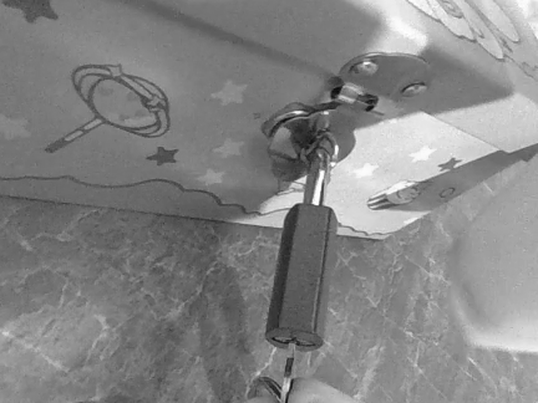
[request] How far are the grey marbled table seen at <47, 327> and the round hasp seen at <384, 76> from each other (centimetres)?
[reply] 8.1 cm
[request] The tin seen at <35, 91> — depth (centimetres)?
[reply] 7.9 cm
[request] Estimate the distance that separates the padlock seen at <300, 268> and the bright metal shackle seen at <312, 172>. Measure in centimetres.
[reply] 2.1 cm
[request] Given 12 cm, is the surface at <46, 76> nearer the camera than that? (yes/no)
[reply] yes
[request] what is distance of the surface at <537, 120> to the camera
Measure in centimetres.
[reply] 11.5 cm
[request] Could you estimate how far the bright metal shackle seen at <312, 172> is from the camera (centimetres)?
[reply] 9.9 cm
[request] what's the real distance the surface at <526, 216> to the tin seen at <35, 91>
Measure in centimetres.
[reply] 7.6 cm
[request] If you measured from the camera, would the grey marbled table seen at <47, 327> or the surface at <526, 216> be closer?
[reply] the surface at <526, 216>
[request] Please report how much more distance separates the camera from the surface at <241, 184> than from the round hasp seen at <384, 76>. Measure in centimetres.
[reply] 3.1 cm
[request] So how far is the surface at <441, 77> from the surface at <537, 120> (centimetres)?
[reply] 3.9 cm
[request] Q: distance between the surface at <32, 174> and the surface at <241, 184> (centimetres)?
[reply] 4.6 cm
